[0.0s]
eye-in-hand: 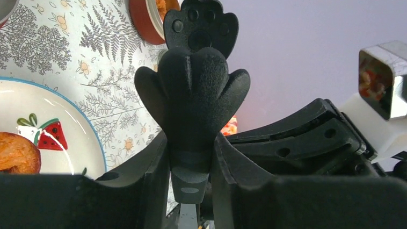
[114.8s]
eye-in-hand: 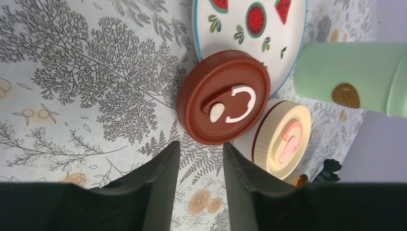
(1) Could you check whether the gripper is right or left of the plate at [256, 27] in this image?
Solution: left
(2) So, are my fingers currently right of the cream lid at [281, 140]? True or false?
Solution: false
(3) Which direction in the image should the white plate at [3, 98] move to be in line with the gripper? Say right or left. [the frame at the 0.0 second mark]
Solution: right
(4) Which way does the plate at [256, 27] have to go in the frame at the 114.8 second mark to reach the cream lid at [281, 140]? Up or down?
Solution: down
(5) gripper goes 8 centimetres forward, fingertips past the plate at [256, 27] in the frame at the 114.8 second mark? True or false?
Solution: false
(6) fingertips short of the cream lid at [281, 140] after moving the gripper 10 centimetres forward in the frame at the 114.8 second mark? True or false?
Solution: false
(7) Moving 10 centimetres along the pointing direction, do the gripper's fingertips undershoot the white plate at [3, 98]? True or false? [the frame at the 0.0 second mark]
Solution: false
